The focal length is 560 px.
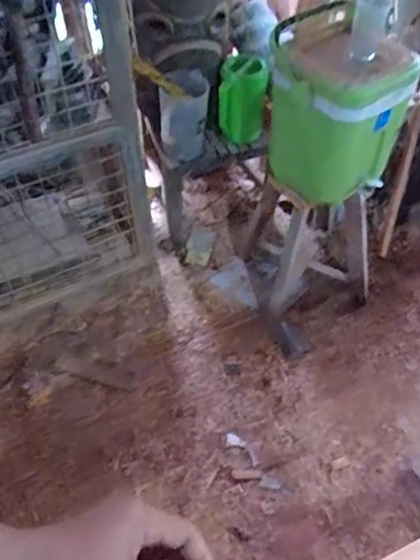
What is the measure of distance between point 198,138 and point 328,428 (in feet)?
2.972

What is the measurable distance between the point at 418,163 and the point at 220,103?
0.874 meters

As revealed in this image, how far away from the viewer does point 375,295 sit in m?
1.838

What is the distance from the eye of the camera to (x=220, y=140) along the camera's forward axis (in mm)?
1655

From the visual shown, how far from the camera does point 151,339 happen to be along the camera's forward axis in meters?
1.747

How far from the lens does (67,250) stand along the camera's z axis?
5.725 feet

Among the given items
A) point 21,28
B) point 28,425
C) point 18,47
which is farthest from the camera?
point 28,425

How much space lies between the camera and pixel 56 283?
1702 millimetres

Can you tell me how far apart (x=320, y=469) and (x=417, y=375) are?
43.6 cm

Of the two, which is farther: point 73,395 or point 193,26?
point 73,395

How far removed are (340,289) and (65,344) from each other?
34.86 inches

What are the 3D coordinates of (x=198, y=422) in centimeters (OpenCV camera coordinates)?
(-3.2, 40.5, 159.0)

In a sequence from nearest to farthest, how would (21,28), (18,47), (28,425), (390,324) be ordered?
(18,47)
(21,28)
(28,425)
(390,324)

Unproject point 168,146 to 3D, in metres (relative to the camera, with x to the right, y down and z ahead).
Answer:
(-0.120, -0.386, 1.654)

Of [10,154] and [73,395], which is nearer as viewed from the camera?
[10,154]

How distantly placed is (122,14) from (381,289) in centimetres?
113.4

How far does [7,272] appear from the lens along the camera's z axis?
64.16 inches

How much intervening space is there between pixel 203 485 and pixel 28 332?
70.9 cm

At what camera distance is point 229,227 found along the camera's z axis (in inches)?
79.80

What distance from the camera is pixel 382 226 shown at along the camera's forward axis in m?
1.907

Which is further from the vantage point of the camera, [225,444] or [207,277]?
[207,277]

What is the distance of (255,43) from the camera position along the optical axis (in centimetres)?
166.2

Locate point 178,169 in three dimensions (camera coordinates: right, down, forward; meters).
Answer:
(-0.087, -0.313, 1.607)
